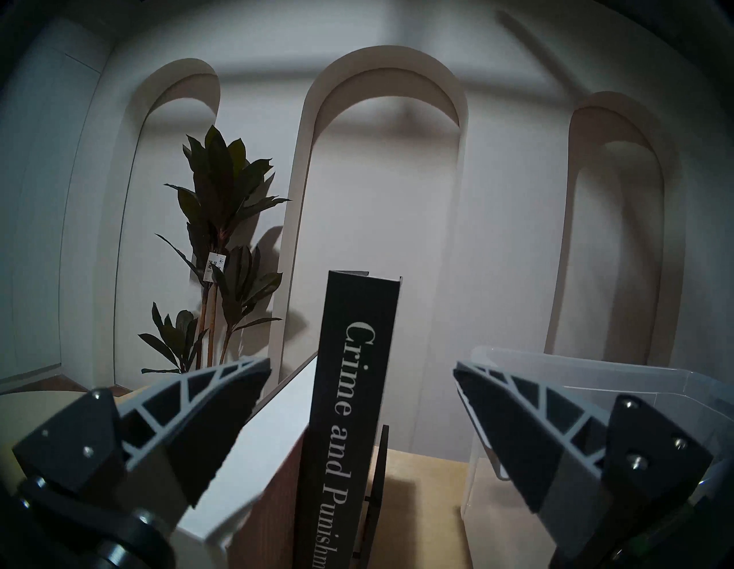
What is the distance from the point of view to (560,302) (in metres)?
1.355

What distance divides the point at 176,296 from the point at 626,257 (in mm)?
2587

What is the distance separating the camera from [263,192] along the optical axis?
1323mm

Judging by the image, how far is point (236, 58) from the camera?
4.375 ft

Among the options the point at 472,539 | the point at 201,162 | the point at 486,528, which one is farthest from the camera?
the point at 201,162

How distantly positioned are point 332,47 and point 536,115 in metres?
1.059

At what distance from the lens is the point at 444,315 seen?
1.252m

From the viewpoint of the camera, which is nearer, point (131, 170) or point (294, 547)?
point (294, 547)

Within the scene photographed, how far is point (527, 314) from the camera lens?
120.5 centimetres

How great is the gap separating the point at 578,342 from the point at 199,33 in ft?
9.343

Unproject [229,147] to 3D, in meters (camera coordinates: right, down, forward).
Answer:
(-0.504, -0.515, 0.988)

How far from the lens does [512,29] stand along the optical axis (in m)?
1.151

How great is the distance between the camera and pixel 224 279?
1.202 meters

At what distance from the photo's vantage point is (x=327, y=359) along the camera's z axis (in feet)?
0.506

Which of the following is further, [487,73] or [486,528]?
[487,73]

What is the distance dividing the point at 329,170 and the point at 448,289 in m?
0.887

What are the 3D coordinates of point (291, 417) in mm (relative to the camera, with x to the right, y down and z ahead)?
(-47, 88, 178)

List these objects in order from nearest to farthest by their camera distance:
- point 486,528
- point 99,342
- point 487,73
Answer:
point 486,528
point 487,73
point 99,342

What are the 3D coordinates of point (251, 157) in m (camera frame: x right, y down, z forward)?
(-0.558, -0.632, 1.329)

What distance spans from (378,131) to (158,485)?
163.2cm

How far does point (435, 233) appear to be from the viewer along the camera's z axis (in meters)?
1.408

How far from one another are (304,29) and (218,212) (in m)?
1.123

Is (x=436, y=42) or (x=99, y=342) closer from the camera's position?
(x=436, y=42)
